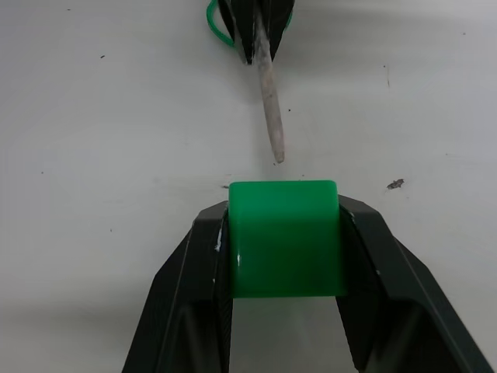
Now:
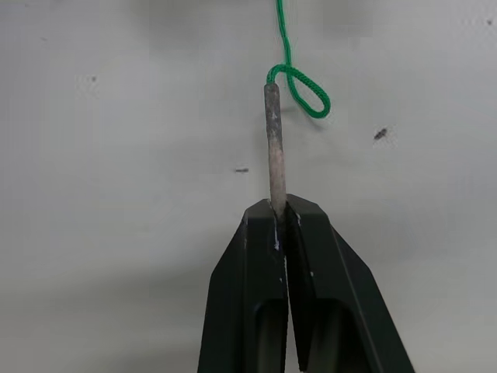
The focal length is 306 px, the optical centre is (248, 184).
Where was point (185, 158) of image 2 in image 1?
[176, 164]
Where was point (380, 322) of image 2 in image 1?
on the gripper
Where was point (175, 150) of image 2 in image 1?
[167, 152]
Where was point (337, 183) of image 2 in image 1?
hidden
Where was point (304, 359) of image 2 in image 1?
on the gripper
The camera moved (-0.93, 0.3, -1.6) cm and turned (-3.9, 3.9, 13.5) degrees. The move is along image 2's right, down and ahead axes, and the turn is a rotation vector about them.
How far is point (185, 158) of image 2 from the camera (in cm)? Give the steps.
Same point in image 1: (176, 164)
Lens distortion: small
Corrected for the turn = (176, 164) rotated by (3.9, -3.9, -13.5) degrees = (148, 163)
Shift in x = 148 - 185 = -37 px
Pixels from centre = 148 - 248 = -100 px
Depth = (focal length * move right - pixels from centre * move ahead) / shift = (306 * (-0.93) - (-100) * (-1.6)) / (-37) = (-284.58 - 160) / (-37) = -444.58 / (-37) = 12.0 cm
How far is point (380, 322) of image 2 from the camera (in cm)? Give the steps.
Same point in image 1: it moves with the camera, so can't triangulate
Estimated depth ≈ 5.8 cm
